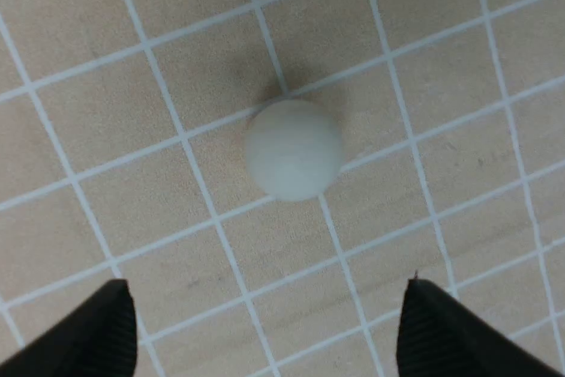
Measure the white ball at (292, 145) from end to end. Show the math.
Actual span: about 3.8 cm
Edge pixels: (286, 100), (301, 200)
Span in the image = sqrt((301 - 286)^2 + (200 - 100)^2) = 101 px
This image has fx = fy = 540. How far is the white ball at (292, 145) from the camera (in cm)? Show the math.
Depth = focal length * actual span / span in the image = 540 * 3.8 / 101 = 20.3 cm
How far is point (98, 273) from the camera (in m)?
0.231
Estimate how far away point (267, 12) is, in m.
0.223
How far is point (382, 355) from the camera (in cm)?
26.6
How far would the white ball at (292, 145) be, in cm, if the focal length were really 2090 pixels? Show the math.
Depth = focal length * actual span / span in the image = 2090 * 3.8 / 101 = 78.6 cm
